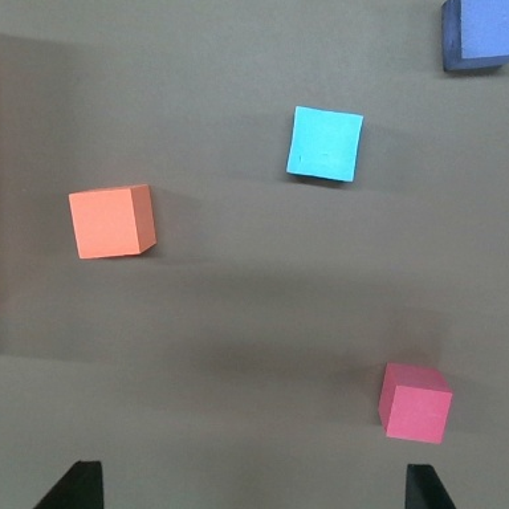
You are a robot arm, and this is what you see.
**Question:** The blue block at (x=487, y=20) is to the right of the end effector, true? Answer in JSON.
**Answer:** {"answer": true}

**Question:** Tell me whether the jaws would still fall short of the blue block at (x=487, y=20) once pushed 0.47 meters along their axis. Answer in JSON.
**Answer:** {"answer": false}

